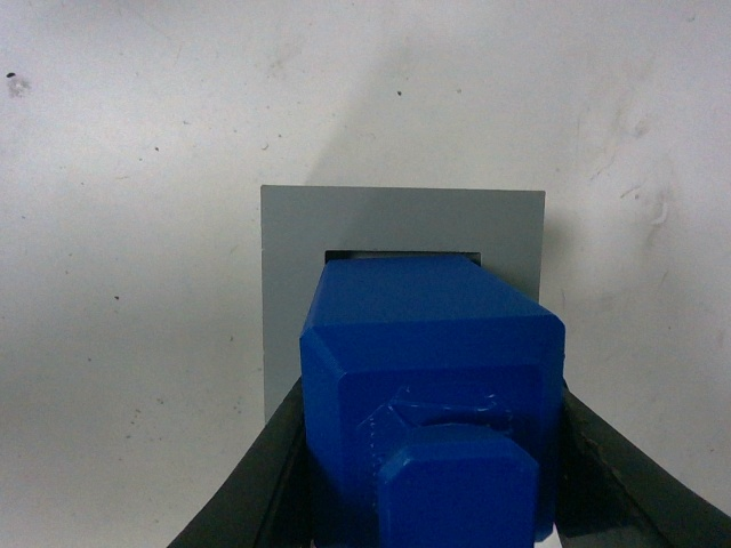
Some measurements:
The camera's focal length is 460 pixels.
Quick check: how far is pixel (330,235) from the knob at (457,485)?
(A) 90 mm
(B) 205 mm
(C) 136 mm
A

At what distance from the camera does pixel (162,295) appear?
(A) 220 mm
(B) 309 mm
A

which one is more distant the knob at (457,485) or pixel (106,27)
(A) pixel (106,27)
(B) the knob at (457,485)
A

